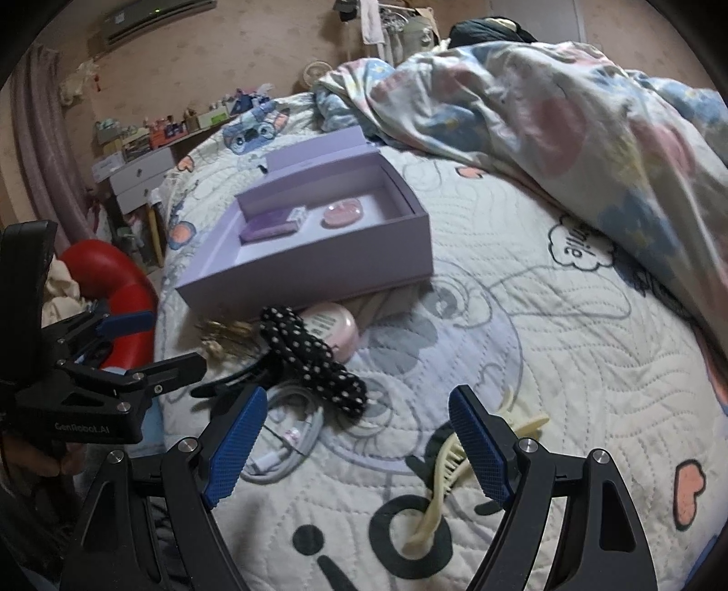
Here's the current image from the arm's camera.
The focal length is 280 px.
- What distance is there between the surface at 441,323 and the surface at 339,255?
- 9.4 cm
- Need depth of the surface at 305,304 from the camera.
- 23.5 cm
- Estimate how far from the lens the surface at 441,323 is.
- 21.2 cm
- Depth estimate for the surface at 168,446, please.
- 17.4 cm
- Can you tell how far the surface at 337,74 is from the camera?
- 69.0 cm
- Could you work out the distance between the surface at 168,446 and the surface at 305,304?
- 17.6 cm
- Which has the lower depth value, the surface at 478,504 or the surface at 437,375?
- the surface at 478,504
